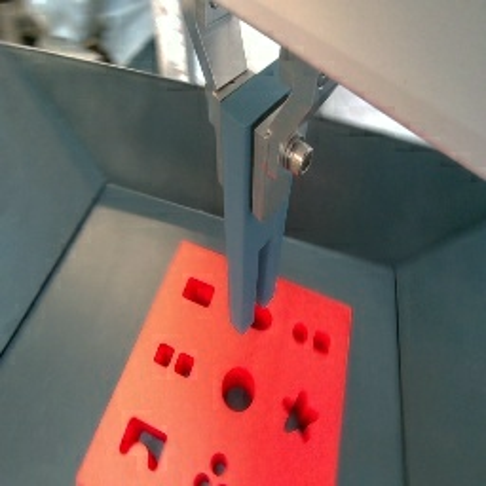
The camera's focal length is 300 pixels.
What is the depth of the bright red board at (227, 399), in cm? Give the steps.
Actual size: about 23.0 cm
Endpoints: (127, 361), (338, 442)
Size in the image = sqrt((338 - 127)^2 + (442 - 361)^2) = 226 px
Distance from the camera = focal length * actual size / size in the image = 300 * 23.0 / 226 = 30.5 cm
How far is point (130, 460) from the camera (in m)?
0.280
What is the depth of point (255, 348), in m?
0.336
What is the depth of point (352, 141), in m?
0.380
